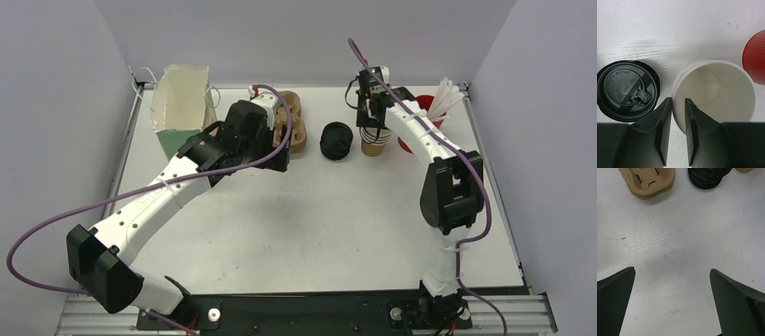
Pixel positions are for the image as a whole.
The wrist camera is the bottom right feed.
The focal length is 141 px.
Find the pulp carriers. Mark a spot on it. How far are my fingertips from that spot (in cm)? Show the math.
Where the fingertips would meet: pixel (671, 271), depth ≈ 14.9 cm
Pulp carriers: pixel (649, 182), depth ≈ 31.9 cm
Ahead = object depth - fingertip depth = 31.9 - 14.9 = 17.0 cm
Right of the fingertips ≈ -5.7 cm
Down from the fingertips ≈ -18.4 cm
Total distance = √(ahead² + right² + down²) = √(17.0² + (-5.7)² + (-18.4)²) = 25.7 cm
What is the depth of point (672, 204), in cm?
36.1
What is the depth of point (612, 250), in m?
0.347
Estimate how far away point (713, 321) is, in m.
0.394
